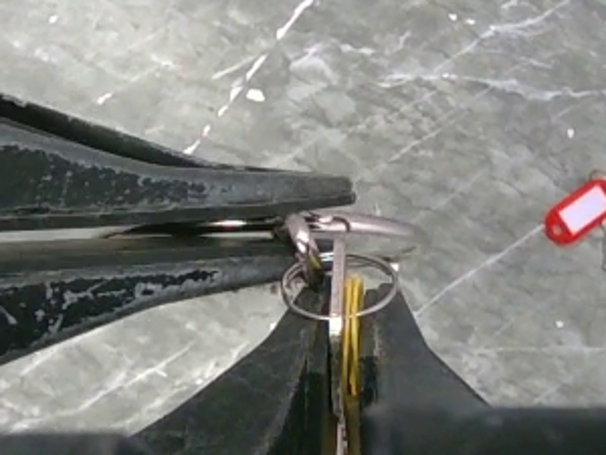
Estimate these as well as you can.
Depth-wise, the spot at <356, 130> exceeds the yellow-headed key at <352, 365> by 31.5 cm.
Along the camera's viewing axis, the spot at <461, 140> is 42.7 cm out.
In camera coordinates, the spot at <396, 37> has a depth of 43.1 cm.
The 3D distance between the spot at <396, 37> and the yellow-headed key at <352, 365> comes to 35.2 cm.
